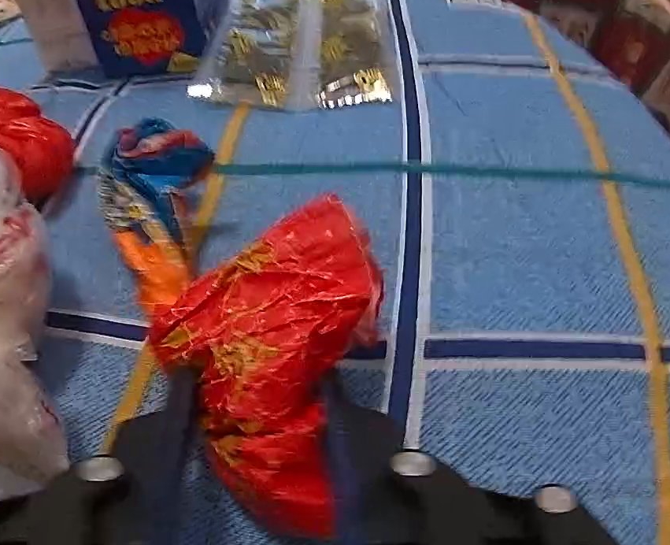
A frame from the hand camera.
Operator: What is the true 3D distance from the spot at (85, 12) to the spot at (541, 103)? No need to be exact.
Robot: 10 in
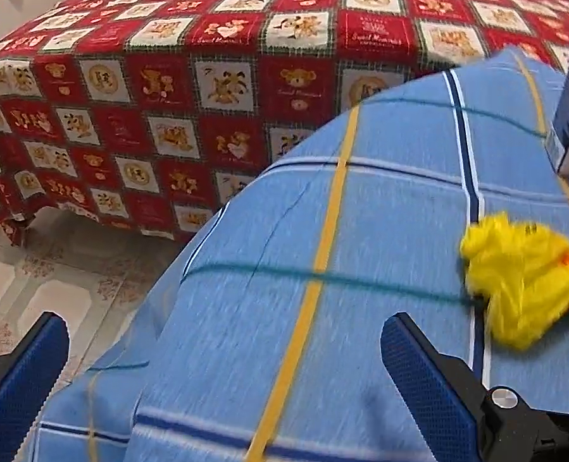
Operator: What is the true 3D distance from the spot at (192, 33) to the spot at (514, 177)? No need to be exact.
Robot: 17 in
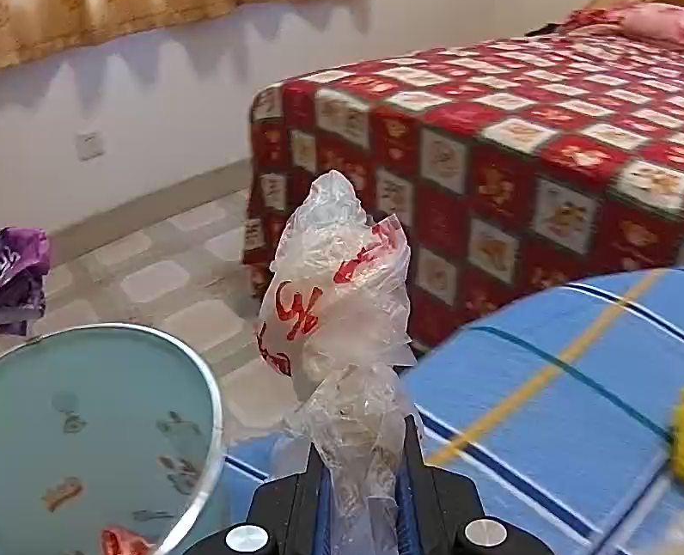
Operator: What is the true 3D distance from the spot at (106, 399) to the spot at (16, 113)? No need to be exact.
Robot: 55 in
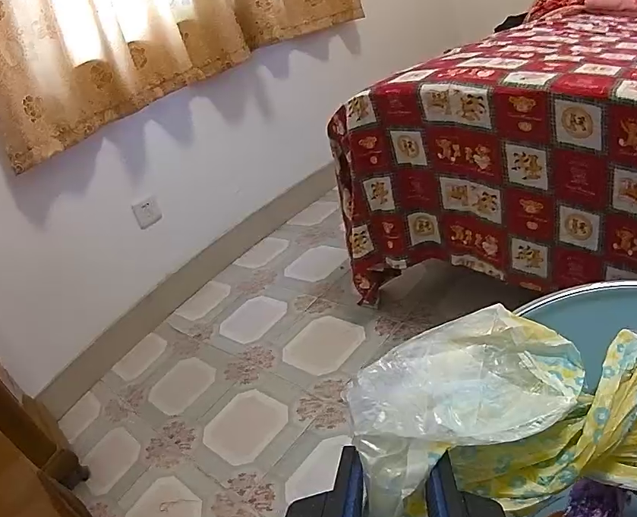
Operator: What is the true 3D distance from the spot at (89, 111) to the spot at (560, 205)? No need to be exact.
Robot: 49 in
